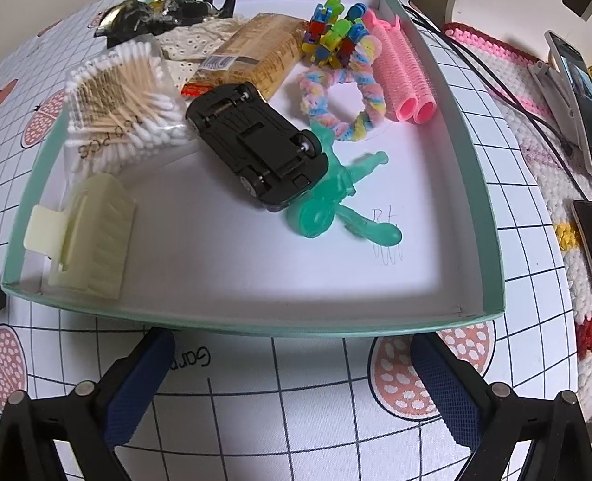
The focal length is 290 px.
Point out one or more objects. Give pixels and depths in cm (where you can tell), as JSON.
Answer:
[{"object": "teal-walled tray", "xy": [479, 177], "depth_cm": 10.8}, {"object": "snack pack", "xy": [257, 48], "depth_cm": 13.4}, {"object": "pastel fuzzy ring", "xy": [341, 99]}, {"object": "overturned black toy car", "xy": [260, 145], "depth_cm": 11.0}, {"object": "knitted mat", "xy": [532, 148]}]

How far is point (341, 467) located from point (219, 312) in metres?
0.088

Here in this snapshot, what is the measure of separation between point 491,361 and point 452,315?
38 mm

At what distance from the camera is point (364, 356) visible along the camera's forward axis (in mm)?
112

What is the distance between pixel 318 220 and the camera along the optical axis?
0.117 meters

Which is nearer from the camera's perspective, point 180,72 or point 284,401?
point 284,401

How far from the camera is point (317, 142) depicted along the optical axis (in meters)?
0.112

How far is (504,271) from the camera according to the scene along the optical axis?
0.125 meters

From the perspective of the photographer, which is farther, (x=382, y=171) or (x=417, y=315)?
(x=382, y=171)

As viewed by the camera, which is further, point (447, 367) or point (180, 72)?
point (180, 72)

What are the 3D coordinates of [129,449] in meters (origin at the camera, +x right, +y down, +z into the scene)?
(-0.079, 0.100, 0.092)

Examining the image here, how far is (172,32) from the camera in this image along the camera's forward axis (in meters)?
0.126

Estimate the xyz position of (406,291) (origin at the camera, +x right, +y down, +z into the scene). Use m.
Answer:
(0.049, 0.023, 0.118)

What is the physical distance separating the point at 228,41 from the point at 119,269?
0.467 feet

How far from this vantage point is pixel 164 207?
13.1 centimetres

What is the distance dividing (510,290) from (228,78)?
18.6cm

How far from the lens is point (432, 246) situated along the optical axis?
0.125 meters

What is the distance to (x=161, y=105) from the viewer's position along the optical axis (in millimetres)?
122
